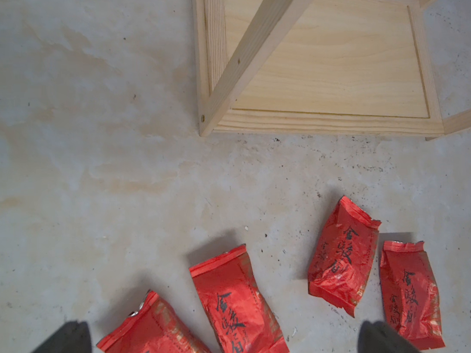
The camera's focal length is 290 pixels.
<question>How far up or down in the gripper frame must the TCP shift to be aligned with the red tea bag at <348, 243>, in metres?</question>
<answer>Move the gripper 0.098 m down.</answer>
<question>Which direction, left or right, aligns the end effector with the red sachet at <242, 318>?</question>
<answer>Pretty sure it's right.</answer>
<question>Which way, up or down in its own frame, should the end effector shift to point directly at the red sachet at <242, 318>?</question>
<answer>Move down.</answer>
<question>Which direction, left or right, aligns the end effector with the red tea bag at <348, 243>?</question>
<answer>Pretty sure it's right.</answer>
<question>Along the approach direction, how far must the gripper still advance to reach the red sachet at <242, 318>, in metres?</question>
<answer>Approximately 0.102 m.</answer>
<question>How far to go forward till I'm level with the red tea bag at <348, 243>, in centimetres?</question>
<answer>About 15.3 cm, forward only.</answer>
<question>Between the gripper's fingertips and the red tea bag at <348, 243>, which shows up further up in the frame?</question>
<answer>The red tea bag at <348, 243> is further up in the frame.</answer>
